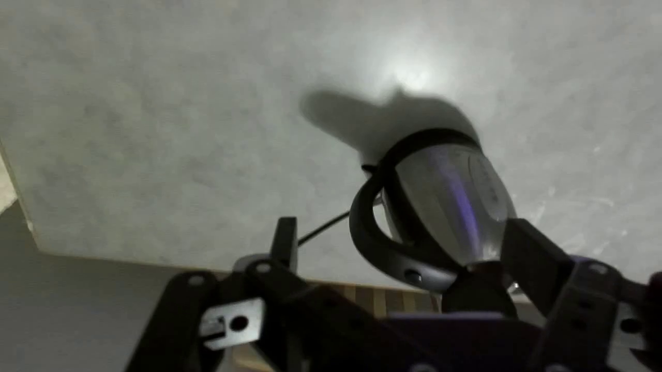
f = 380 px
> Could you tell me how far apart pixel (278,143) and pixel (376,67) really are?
178 mm.
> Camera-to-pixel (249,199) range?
622 mm.
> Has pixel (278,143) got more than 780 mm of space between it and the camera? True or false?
False.
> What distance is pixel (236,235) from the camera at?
672 mm.
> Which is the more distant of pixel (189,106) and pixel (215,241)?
Pixel (215,241).
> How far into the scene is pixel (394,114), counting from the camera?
533 mm.
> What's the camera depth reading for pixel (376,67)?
492 mm.
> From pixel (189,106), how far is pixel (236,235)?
248 mm.
